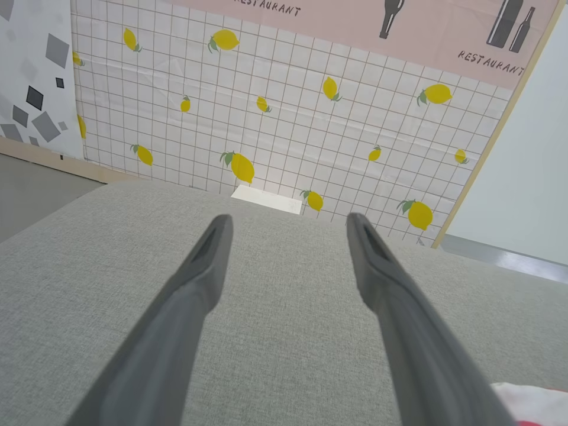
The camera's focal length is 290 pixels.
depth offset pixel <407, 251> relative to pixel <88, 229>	3.9 in
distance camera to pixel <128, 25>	30.2 in
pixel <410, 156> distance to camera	32.9 in
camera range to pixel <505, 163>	38.2 in
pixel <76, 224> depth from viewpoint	12.7 in
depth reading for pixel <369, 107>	31.1 in
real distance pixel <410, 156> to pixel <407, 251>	20.2 in
